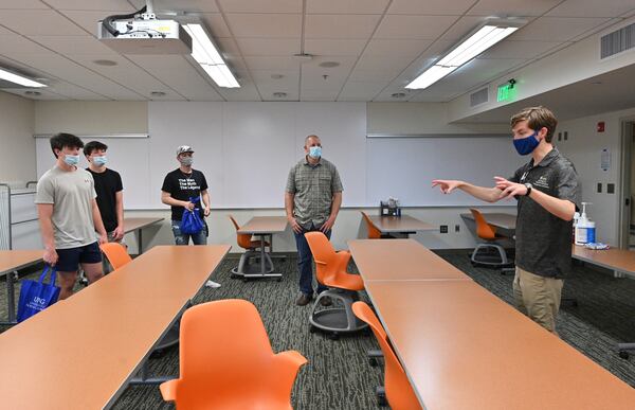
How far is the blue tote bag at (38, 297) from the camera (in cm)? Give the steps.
Opposite edges: (51, 266), (18, 322)
Physical size ≈ 37.7 cm
Size in the image = √((51 − 18)² + (322 − 266)²) = 65 px
Focal length ≈ 400 px
Depth = focal length × physical size ÷ size in the image = 400 × 37.7 ÷ 65 = 232.0 cm
